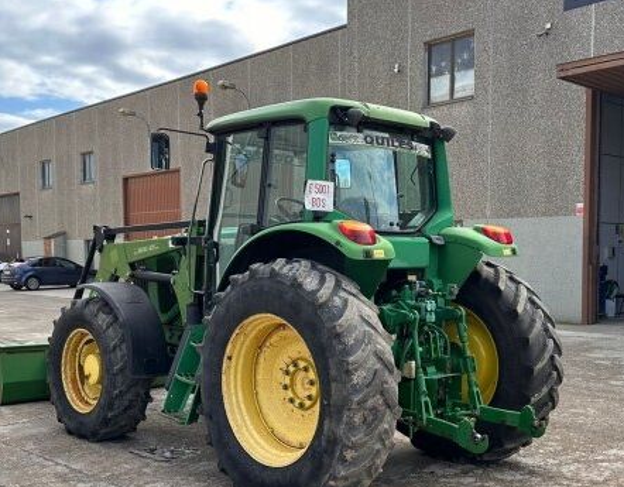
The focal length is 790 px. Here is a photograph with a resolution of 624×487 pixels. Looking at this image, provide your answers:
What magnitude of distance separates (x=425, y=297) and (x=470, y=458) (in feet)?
4.48

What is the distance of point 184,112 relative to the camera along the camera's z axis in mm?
30462

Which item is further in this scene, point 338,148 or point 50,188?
point 50,188

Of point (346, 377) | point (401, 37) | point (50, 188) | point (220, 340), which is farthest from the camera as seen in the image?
point (50, 188)

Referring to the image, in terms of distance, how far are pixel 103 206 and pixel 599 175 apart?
23.7 metres

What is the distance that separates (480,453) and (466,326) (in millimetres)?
860

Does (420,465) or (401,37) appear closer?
(420,465)

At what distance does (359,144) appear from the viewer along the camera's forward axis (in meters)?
5.34

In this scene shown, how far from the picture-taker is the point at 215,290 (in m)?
5.95

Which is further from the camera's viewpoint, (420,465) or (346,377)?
(420,465)

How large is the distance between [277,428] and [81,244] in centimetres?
3365

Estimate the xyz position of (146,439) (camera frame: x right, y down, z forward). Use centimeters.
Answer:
(-137, 162, 648)

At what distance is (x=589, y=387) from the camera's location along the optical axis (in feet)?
29.9

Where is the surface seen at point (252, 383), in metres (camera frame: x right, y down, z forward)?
(-0.38, 0.89, 5.04)

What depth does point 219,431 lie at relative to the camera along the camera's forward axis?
4875 mm

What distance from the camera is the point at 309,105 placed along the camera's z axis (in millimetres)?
5200

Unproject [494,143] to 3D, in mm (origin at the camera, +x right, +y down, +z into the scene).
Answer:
(4111, -2241, 17972)

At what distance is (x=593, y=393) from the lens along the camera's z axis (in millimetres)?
8753

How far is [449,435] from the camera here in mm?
4729

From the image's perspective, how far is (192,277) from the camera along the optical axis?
624 cm

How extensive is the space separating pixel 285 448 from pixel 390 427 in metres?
0.86

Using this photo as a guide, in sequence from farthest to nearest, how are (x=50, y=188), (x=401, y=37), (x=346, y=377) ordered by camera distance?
1. (x=50, y=188)
2. (x=401, y=37)
3. (x=346, y=377)

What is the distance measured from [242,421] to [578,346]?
951 cm
